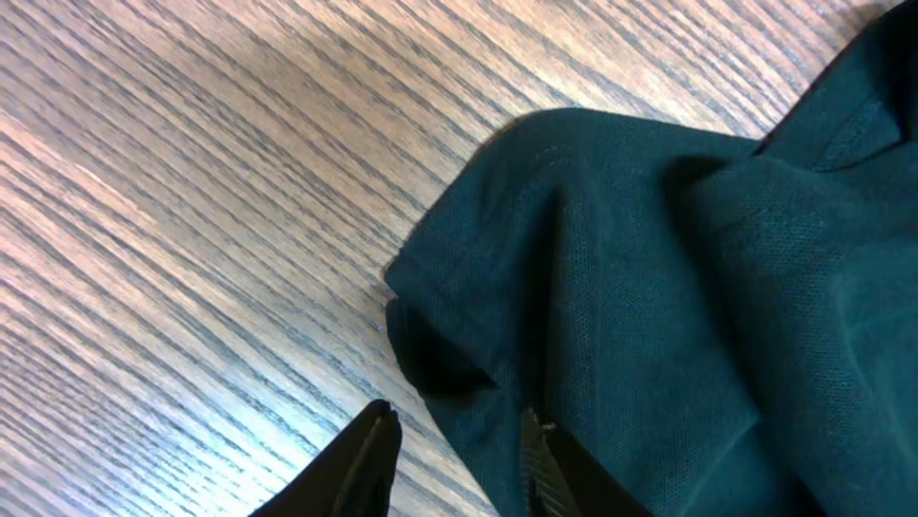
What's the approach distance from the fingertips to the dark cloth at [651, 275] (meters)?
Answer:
0.048 m
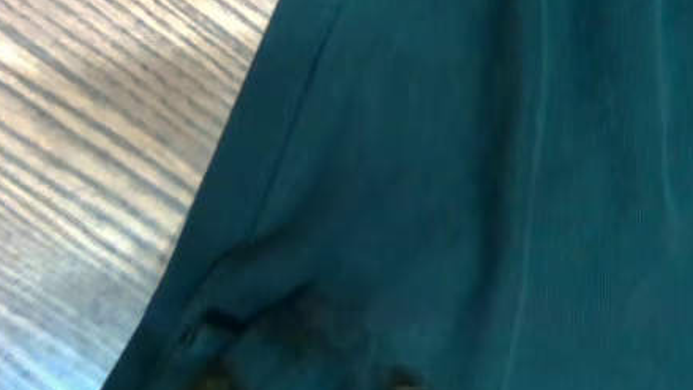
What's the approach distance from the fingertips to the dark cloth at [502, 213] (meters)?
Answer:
0.076 m
